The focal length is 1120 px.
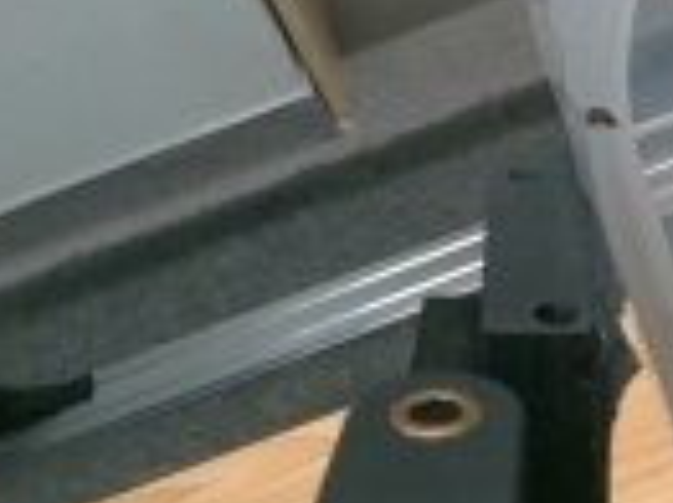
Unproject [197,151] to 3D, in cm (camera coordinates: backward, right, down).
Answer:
(-142.9, -16.6, -12.7)

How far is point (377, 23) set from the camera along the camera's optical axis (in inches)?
62.03

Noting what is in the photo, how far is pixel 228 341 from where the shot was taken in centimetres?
128.4

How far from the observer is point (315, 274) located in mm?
1309

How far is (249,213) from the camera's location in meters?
1.418

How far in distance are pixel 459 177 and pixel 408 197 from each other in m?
0.066

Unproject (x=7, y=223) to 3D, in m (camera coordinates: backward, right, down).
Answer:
(-1.462, -0.397, -0.039)

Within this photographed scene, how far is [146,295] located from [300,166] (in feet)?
0.796

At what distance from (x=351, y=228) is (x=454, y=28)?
0.357 metres

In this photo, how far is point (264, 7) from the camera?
131.3 centimetres

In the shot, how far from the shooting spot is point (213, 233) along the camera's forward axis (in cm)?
141.4

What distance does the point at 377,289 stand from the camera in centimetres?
124.8

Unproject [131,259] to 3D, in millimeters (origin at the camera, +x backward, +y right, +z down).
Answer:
(-1442, -246, 7)

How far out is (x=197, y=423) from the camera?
1.239 metres

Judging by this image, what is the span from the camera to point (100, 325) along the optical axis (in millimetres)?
1387

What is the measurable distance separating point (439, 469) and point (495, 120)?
51.83 inches
